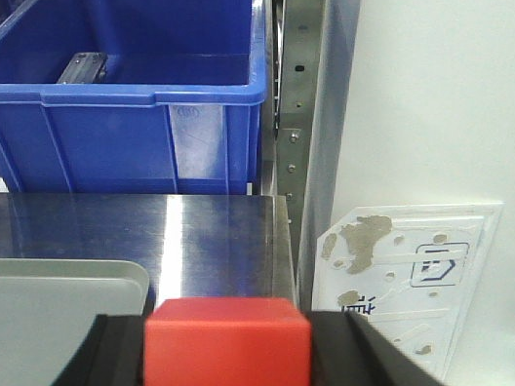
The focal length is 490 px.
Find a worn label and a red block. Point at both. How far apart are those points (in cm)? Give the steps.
Worn label: pixel (411, 280), depth ≈ 93.5 cm
Red block: pixel (227, 382), depth ≈ 9.3 cm
Offset in the image plane ≈ 36.3 cm
Depth offset = 93.5 - 9.3 = 84.2 cm
Straight-line distance = sqrt(offset in the image plane^2 + depth offset^2) = sqrt(36.3^2 + 84.2^2) = 91.7 cm
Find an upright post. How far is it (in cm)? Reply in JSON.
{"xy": [298, 124], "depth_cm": 67.9}
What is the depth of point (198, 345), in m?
0.092
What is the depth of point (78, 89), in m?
0.510
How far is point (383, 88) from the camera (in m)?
0.728
